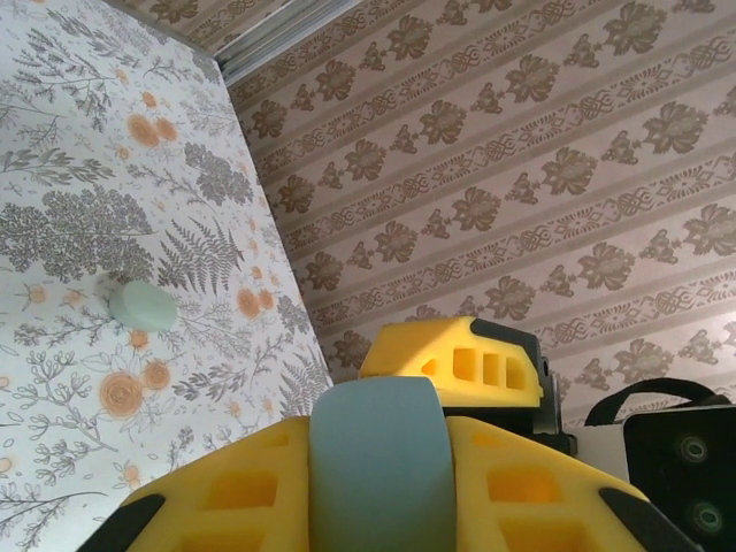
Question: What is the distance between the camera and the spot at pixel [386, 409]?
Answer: That's 3.1 inches.

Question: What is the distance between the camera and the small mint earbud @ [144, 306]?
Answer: That's 16.0 inches.

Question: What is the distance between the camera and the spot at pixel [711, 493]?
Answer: That's 5.2 inches.

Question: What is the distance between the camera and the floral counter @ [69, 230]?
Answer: That's 15.5 inches.

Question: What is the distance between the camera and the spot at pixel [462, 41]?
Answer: That's 25.8 inches.

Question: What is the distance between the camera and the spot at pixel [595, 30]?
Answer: That's 23.5 inches.

